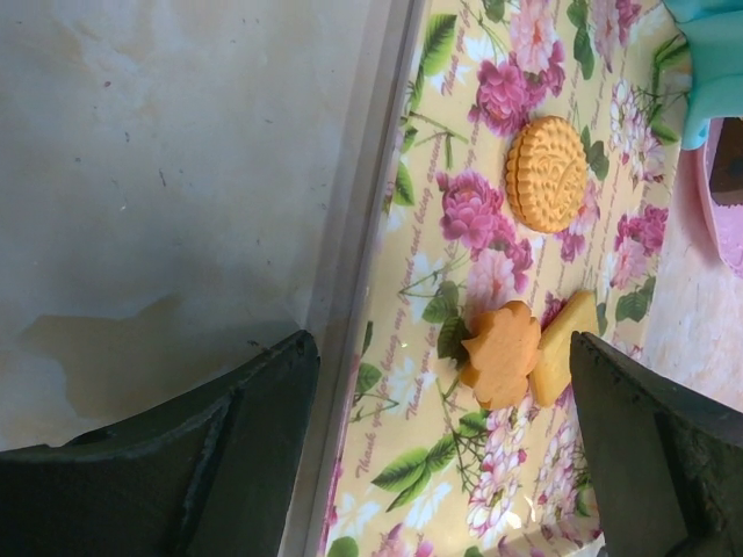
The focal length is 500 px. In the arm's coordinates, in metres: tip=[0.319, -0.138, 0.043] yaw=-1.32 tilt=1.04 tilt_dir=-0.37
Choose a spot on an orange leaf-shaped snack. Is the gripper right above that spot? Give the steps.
Orange leaf-shaped snack: pixel (503, 348)
Spot straight below the gripper: (381, 330)
Offset right in the image ≈ 0.049 m
Offset up in the image ≈ -0.013 m
Image right, in the arm's axes = (cos(yaw), sin(yaw)) = (cos(-1.32), sin(-1.32)) = (0.248, -0.969)
Image up, in the arm's axes = (-sin(yaw), cos(yaw)) = (0.969, 0.248)
Move = offset right × image right + offset up × image up = 0.049 × (0.248, -0.969) + (-0.013) × (0.969, 0.248) = (0.000, -0.051) m
Goal = tip + move = (0.319, -0.138) + (0.000, -0.051) = (0.319, -0.189) m
Distance to move = √(0.000² + (-0.051)²) = 0.051 m
Lined up (within 0.02 m)? 0.051 ≥ 0.02, so no
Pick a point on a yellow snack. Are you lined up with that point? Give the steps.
Yellow snack: pixel (578, 316)
Spot straight below the gripper: (381, 330)
Offset right in the image ≈ 0.114 m
Offset up in the image ≈ -0.007 m (measured parallel to the ground, though from here the point appears above the landing spot)
Image right, in the arm's axes = (cos(yaw), sin(yaw)) = (cos(-1.32), sin(-1.32)) = (0.248, -0.969)
Image up, in the arm's axes = (-sin(yaw), cos(yaw)) = (0.969, 0.248)
Move = offset right × image right + offset up × image up = 0.114 × (0.248, -0.969) + (-0.007) × (0.969, 0.248) = (0.021, -0.112) m
Goal = tip + move = (0.319, -0.138) + (0.021, -0.112) = (0.340, -0.250) m
Distance to move = √(0.021² + (-0.112)²) = 0.114 m
Lined up (within 0.02 m)? 0.114 ≥ 0.02, so no
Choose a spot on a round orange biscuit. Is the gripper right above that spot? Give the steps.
Round orange biscuit: pixel (547, 159)
Spot straight below the gripper: (381, 330)
Offset right in the image ≈ 0.074 m
Offset up in the image ≈ 0.063 m
Image right, in the arm's axes = (cos(yaw), sin(yaw)) = (cos(-1.32), sin(-1.32)) = (0.248, -0.969)
Image up, in the arm's axes = (-sin(yaw), cos(yaw)) = (0.969, 0.248)
Move = offset right × image right + offset up × image up = 0.074 × (0.248, -0.969) + 0.063 × (0.969, 0.248) = (0.079, -0.056) m
Goal = tip + move = (0.319, -0.138) + (0.079, -0.056) = (0.398, -0.194) m
Distance to move = √(0.079² + (-0.056)²) = 0.097 m
Lined up (within 0.02 m)? 0.097 ≥ 0.02, so no
